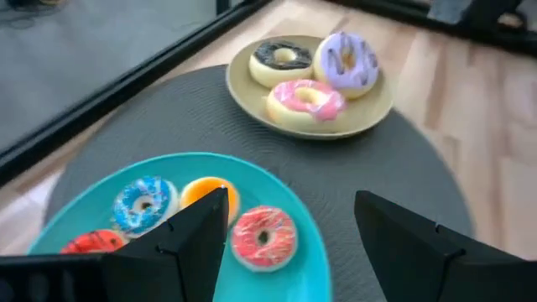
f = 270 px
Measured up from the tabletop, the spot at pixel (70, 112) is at 0.016 m.
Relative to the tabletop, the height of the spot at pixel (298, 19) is 0.000 m.
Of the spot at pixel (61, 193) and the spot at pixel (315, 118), the spot at pixel (61, 193) is lower.
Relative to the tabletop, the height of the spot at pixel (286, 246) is 0.024 m.
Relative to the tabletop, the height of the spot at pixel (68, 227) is 0.021 m.
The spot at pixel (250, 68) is 0.021 m above the tabletop.
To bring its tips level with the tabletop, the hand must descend 0.117 m.
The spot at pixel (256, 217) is 0.025 m above the tabletop.
